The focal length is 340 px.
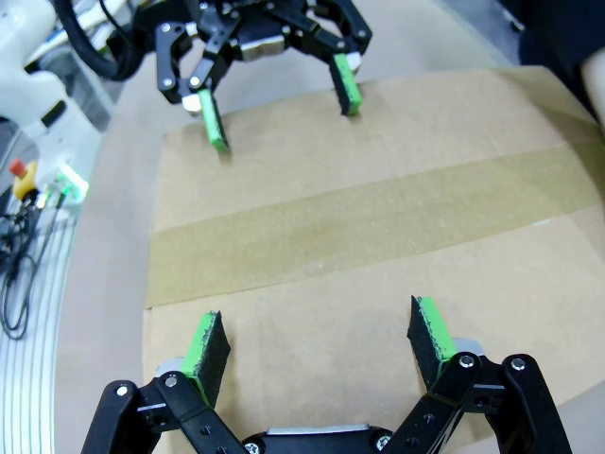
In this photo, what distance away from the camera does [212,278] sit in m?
0.176

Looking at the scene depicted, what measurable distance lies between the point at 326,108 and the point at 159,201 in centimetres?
13.2

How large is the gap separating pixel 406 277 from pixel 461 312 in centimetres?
3.1

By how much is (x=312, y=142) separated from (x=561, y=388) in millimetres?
201

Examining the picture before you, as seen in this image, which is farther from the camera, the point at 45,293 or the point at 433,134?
the point at 45,293

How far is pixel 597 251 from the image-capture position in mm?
143

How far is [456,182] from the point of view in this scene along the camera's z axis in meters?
0.183

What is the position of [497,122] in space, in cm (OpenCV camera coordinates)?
(13.4, -7.7, 20.3)

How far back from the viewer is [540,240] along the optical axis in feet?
0.507

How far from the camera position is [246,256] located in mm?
180

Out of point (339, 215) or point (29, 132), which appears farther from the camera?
point (29, 132)

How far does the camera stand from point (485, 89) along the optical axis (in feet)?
0.730

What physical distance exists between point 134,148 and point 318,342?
1.281 ft

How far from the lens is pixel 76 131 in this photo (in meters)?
0.492

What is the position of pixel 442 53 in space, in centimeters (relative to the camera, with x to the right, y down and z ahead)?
(20.5, -26.4, 42.9)

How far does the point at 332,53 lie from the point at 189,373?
0.209 meters

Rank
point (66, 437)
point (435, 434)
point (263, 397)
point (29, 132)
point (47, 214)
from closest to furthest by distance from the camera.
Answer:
point (435, 434) → point (263, 397) → point (66, 437) → point (29, 132) → point (47, 214)

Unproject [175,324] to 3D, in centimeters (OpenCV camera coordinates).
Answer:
(-6.6, 4.7, 16.5)

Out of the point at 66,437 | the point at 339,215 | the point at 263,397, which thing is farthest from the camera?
the point at 66,437

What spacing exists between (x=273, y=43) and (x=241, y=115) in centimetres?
6.0

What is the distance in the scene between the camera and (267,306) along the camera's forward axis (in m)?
0.162

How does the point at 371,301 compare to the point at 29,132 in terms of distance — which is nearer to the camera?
the point at 371,301

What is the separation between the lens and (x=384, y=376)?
13.6cm
